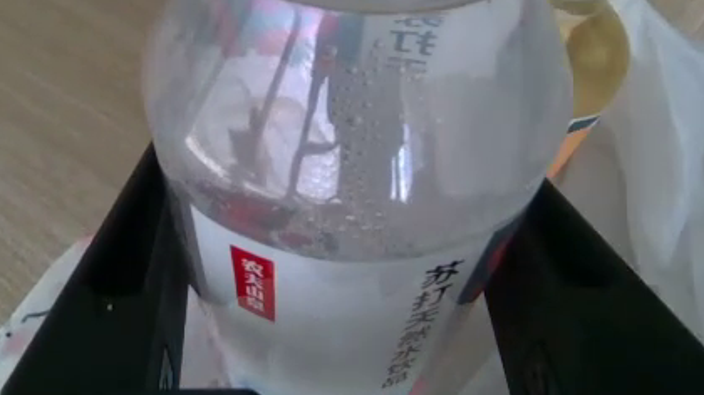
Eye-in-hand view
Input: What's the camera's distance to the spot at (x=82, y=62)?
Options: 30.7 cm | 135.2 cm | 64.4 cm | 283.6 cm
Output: 30.7 cm
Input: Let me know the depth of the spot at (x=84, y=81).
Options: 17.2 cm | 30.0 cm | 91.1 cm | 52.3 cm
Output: 30.0 cm
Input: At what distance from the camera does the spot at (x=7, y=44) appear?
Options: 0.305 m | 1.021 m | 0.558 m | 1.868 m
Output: 0.305 m
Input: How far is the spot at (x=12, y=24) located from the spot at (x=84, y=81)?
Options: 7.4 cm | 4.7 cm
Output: 7.4 cm
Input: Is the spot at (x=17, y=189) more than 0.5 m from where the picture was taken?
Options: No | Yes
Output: No
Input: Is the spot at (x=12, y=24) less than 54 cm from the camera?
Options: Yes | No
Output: Yes
